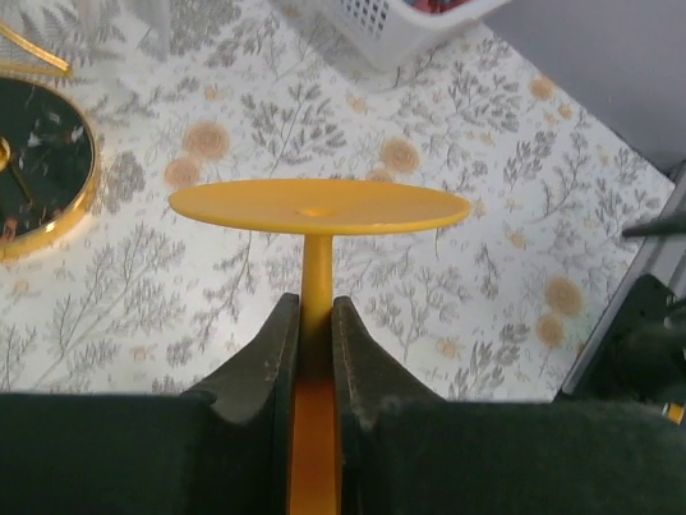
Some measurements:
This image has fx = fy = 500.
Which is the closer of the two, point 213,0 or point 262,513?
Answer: Point 262,513
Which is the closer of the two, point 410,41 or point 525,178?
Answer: Point 410,41
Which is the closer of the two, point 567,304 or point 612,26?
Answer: Point 567,304
